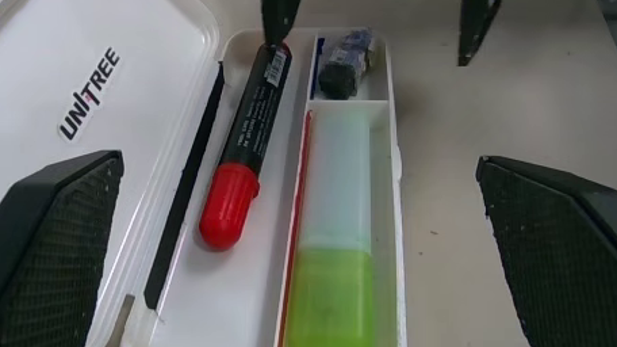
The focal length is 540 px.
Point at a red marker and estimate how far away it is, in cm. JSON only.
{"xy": [234, 186], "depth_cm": 21.8}
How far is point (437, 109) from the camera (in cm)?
25.9
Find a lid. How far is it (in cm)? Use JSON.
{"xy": [91, 57], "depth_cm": 22.4}
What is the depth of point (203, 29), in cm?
30.3
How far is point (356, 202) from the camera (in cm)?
21.0
